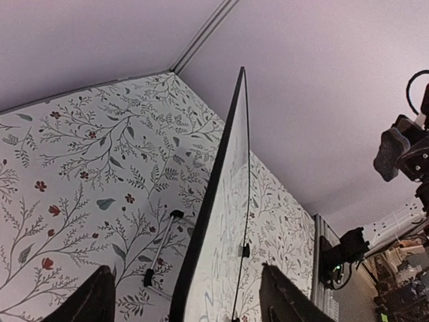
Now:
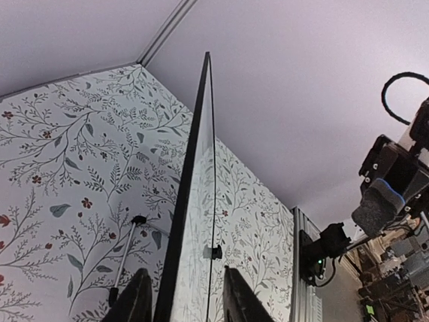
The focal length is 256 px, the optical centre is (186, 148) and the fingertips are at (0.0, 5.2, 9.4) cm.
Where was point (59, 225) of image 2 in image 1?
[105, 217]
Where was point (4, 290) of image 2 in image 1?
[53, 274]
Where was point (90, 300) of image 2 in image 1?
[131, 286]
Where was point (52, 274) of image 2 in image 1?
[98, 261]
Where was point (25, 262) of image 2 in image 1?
[73, 249]
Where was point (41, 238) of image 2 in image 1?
[89, 228]
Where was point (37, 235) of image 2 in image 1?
[85, 225]
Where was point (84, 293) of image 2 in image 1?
[126, 280]
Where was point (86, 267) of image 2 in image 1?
[129, 256]
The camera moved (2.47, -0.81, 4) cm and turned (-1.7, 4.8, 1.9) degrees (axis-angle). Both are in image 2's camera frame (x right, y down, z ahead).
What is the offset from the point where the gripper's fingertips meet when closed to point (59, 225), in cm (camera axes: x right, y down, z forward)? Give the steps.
Same point in image 1: (105, 217)
Lens distortion: too large to triangulate
Estimated depth ≈ 29.8 cm
Right of the camera ≈ -16.7 cm
Down from the camera ≈ 10.0 cm
Offset = (right, down, depth) − fingertips = (-16.7, 10.0, 29.8) − (0.0, 5.2, 9.4) = (-16.7, 4.8, 20.4) cm
If I closed now, would that point be between the fingertips? no
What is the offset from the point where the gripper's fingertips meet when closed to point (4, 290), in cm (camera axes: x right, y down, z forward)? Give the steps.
Same point in image 1: (53, 274)
Lens distortion: too large to triangulate
Estimated depth ≈ 19.9 cm
Right of the camera ≈ -19.7 cm
Down from the camera ≈ 15.3 cm
Offset = (right, down, depth) − fingertips = (-19.7, 15.3, 19.9) − (0.0, 5.2, 9.4) = (-19.7, 10.1, 10.5) cm
If I closed now, would that point be between the fingertips? no
